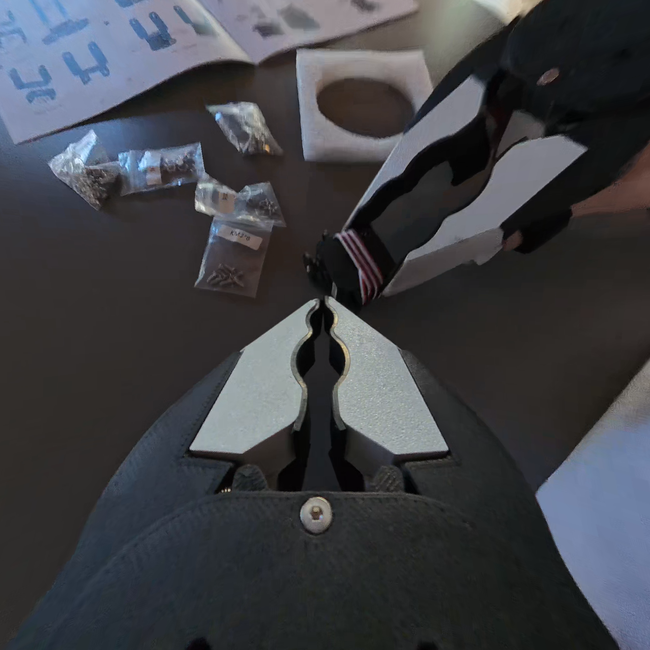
> Quick one: how much further out is the spot at pixel [556, 162] than the spot at pixel [332, 571]? Answer in mm.
73
> What distance is the spot at pixel [18, 110] from the camera at? Answer in mm.
215
> Who's closer to the camera, the spot at pixel [446, 49] or the spot at pixel [257, 270]?
spot at pixel [257, 270]
> Please determine how far apart the spot at pixel [446, 49] and the spot at pixel [89, 276] are. Answer in mm.
389
> Work out whether the spot at pixel [89, 276] or the spot at pixel [49, 511] is the more distant one.
spot at pixel [89, 276]
> Compute the norm of the vector from the spot at pixel [257, 270] to the spot at pixel [556, 162]. Answer in mm.
162
